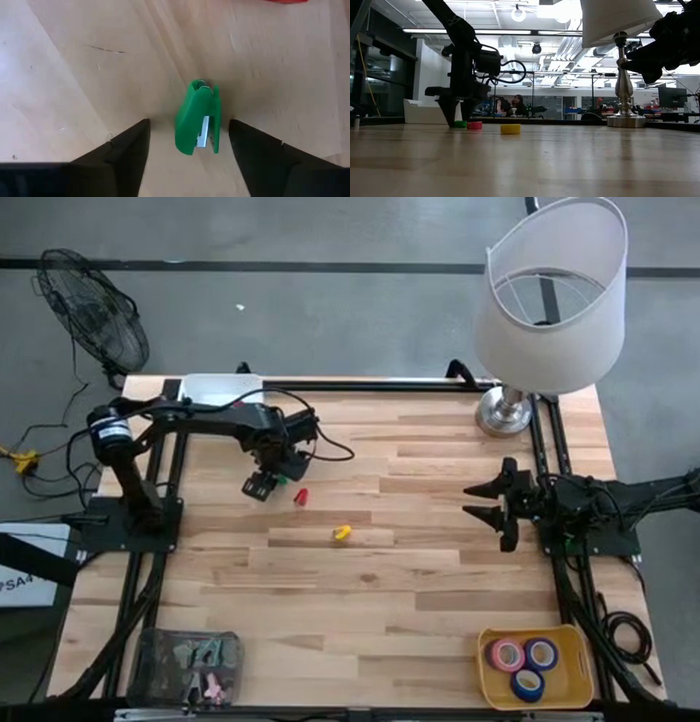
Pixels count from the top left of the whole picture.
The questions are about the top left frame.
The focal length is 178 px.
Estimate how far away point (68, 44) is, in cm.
9.9
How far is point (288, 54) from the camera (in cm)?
9.6
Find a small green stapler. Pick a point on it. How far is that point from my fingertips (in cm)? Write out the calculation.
Where the fingertips would meet: at (192, 131), depth ≈ 11.0 cm
Small green stapler: at (197, 118), depth ≈ 9.3 cm
Forward = object depth − fingertip depth = 9.3 − 11.0 = -1.7 cm
Right of the fingertips ≈ 0.1 cm
Down from the fingertips ≈ -1.0 cm
Distance = √(forward² + right² + down²) = √((-1.7)² + 0.1² + (-1.0)²) = 2.0 cm
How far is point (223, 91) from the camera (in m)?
0.106
